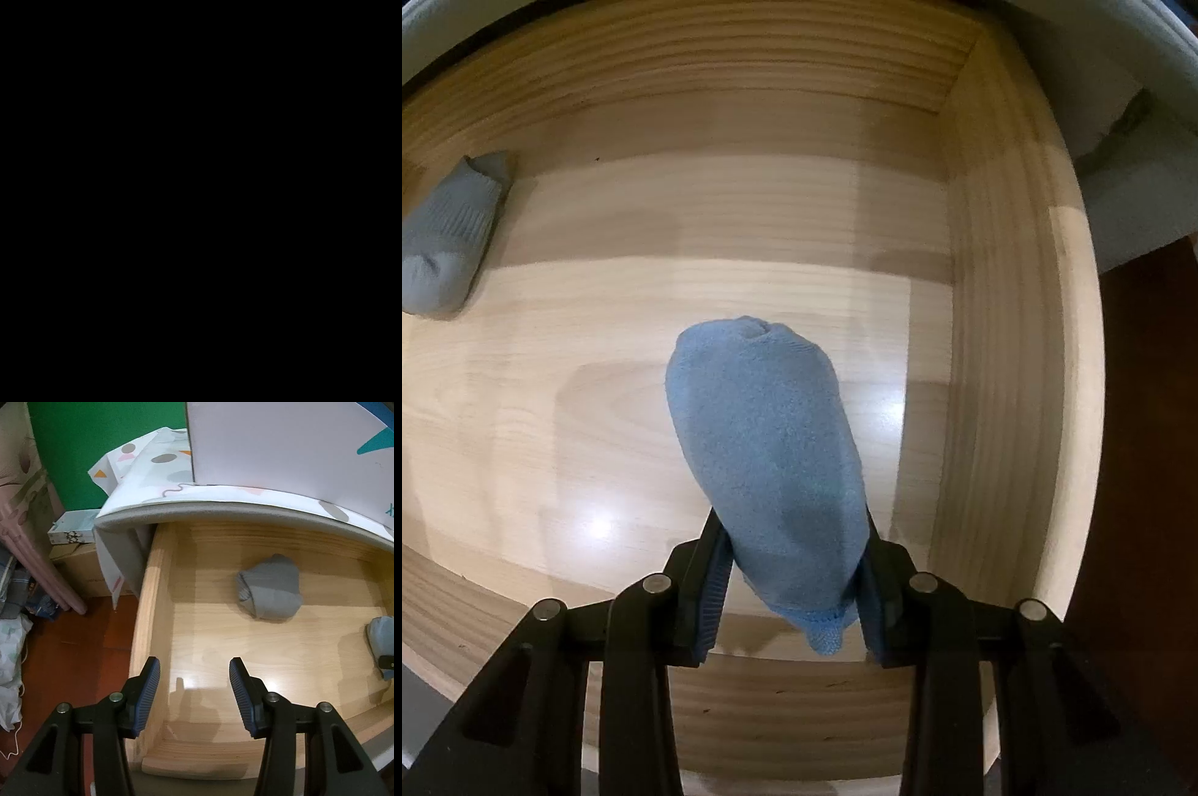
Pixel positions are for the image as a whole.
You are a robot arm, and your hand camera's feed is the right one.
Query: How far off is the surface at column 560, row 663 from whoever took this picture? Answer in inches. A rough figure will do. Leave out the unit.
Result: 2
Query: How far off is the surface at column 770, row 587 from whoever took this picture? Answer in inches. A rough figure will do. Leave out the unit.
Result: 4
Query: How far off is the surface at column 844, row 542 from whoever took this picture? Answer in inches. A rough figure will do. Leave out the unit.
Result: 4
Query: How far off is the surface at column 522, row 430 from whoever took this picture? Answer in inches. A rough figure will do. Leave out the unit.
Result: 7
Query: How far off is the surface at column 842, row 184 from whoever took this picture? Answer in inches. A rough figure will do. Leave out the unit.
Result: 8
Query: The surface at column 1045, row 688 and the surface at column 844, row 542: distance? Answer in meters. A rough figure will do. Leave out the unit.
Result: 0.06
